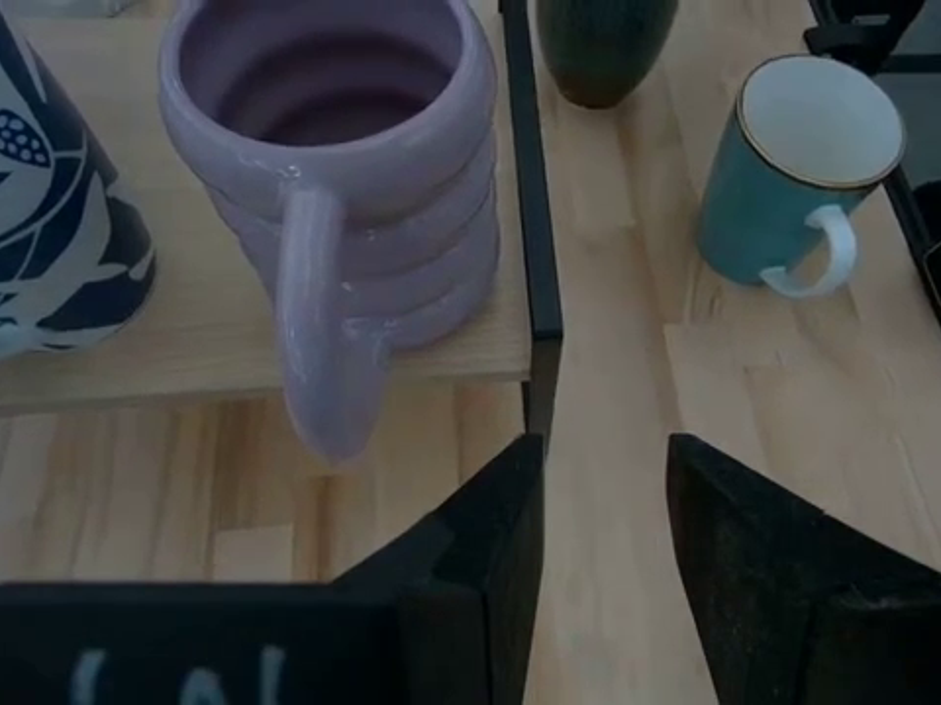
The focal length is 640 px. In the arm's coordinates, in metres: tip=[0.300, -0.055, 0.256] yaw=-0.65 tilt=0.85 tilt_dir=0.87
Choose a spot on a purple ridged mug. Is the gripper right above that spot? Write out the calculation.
Purple ridged mug: at (349, 167)
Where the gripper would land: (549, 628)
Error right in the image ≈ -0.059 m
Error up in the image ≈ 0.076 m
Image right, in the arm's axes = (cos(yaw), sin(yaw)) = (cos(-0.65), sin(-0.65)) = (0.796, -0.605)
Image up, in the arm's axes = (-sin(yaw), cos(yaw)) = (0.605, 0.796)
Move = error right * image right + error up * image up = -0.059 * (0.796, -0.605) + 0.076 * (0.605, 0.796) = (-0.001, 0.096) m
New position = tip + move = (0.300, -0.055) + (-0.001, 0.096) = (0.299, 0.041) m
Distance to move = sqrt((-0.001)^2 + 0.096^2) = 0.096 m
Lined up (within 0.02 m)? 0.096 >= 0.02, so no
